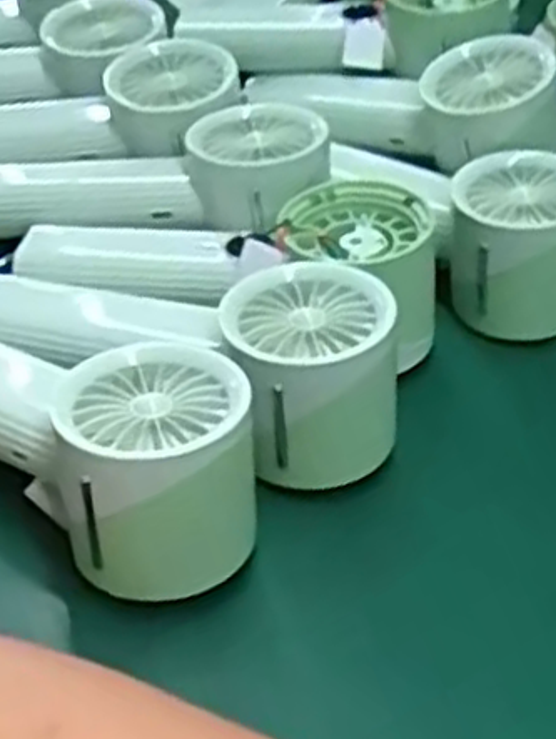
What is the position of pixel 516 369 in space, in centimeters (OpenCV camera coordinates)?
(11.0, 0.0, 49.8)

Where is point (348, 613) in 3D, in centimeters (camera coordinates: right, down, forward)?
(2.6, 9.1, 40.8)

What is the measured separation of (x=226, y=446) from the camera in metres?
0.332

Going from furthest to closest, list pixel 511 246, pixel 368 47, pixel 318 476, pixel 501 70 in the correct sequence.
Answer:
pixel 368 47, pixel 501 70, pixel 511 246, pixel 318 476

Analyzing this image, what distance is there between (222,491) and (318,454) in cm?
5.8

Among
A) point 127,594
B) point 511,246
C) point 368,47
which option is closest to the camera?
point 127,594

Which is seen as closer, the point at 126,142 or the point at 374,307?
the point at 374,307

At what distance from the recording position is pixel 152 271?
459 millimetres

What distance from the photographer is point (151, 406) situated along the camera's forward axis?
34.8 cm

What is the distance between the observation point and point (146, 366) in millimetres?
367

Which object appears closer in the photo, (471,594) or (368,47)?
(471,594)

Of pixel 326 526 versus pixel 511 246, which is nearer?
pixel 326 526

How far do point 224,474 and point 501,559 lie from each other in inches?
7.66

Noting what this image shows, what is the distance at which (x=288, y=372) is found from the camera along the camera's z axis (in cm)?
37.1

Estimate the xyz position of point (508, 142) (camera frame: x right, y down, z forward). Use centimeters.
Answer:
(10.3, -10.2, 48.2)

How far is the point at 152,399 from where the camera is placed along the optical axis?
350 millimetres

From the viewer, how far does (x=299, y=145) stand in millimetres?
471

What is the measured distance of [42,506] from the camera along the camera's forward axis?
1.248ft

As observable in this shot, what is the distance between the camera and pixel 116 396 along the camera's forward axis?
351 millimetres

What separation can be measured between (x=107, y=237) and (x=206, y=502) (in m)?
0.178

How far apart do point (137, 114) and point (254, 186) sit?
7.7 cm

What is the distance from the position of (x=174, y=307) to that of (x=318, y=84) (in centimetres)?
21.4

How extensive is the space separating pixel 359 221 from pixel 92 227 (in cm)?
11.8
